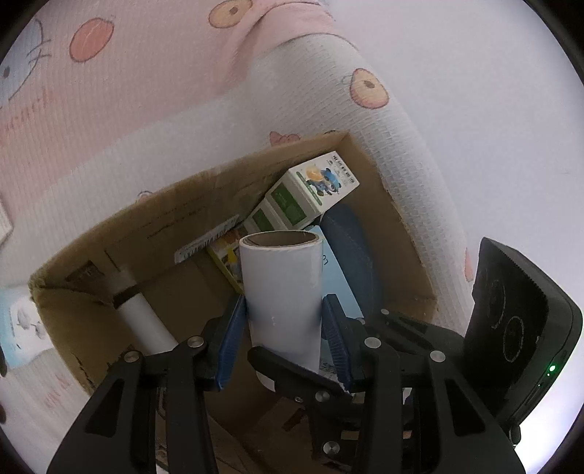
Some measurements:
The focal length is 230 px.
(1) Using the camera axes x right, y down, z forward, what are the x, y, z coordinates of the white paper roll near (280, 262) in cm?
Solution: (-0.4, 0.9, 9.8)
